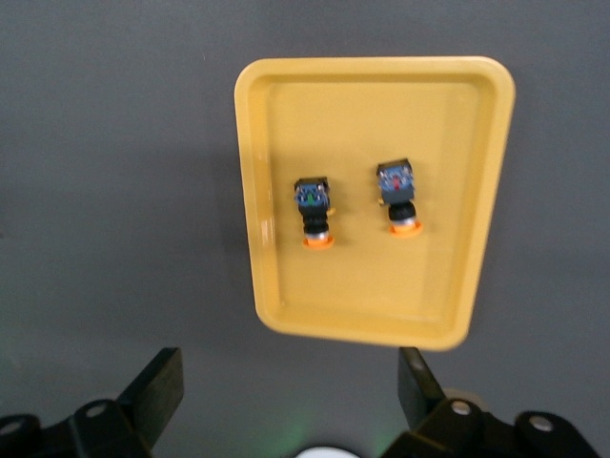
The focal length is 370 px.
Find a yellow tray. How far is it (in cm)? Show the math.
Position in the image: (331, 118)
Opposite edges: (245, 203), (493, 203)
Apparent size = 493 - 245 = 248 px
Physical size ≈ 26.5 cm
Distance = focal length · physical size / apparent size = 370 · 26.5 / 248 = 39.5 cm
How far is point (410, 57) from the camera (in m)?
0.34
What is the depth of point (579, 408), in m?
0.49
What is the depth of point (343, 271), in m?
0.47
